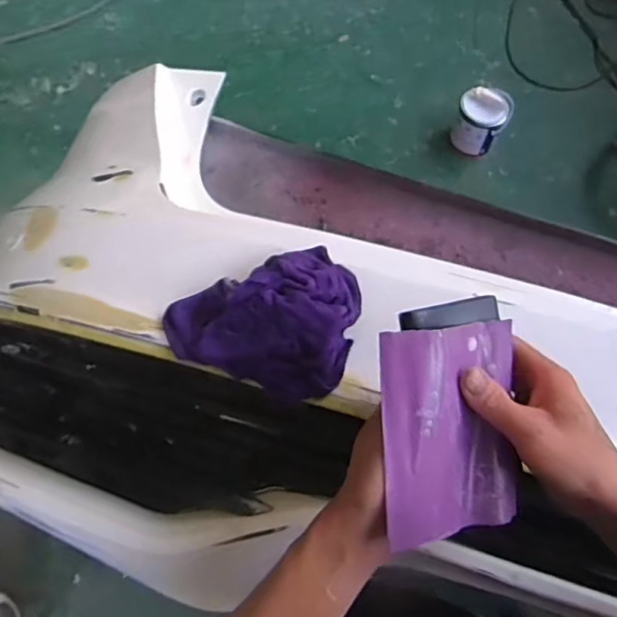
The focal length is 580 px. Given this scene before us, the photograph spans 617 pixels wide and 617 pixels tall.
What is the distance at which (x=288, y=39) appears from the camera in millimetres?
2134

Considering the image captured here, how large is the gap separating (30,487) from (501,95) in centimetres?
174.8

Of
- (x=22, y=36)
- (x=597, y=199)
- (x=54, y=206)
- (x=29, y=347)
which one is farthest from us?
(x=22, y=36)

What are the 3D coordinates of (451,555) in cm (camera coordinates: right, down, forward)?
(11.8, 20.5, 47.2)

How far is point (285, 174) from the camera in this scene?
862mm

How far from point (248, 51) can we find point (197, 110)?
1421 millimetres

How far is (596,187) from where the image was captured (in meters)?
1.857

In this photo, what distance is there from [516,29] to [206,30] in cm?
116.4

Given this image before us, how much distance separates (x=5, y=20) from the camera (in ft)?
7.141

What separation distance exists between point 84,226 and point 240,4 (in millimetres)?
1847

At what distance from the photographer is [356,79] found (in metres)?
2.070

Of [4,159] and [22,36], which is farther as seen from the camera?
[22,36]

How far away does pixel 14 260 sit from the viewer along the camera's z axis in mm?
692

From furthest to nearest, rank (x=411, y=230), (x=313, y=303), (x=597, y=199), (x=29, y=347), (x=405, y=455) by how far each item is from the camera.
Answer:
(x=597, y=199), (x=411, y=230), (x=29, y=347), (x=313, y=303), (x=405, y=455)

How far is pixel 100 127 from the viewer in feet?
2.977

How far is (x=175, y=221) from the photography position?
65.6 centimetres

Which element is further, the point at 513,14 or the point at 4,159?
the point at 513,14

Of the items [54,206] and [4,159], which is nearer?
[54,206]

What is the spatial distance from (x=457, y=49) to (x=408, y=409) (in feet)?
6.963

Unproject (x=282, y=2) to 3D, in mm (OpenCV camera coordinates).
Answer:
(-97, -1154, 2215)

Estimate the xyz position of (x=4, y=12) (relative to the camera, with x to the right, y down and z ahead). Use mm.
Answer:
(-1122, -1091, 2183)

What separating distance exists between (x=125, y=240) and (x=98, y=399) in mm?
185

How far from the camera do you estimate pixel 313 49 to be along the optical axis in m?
2.124
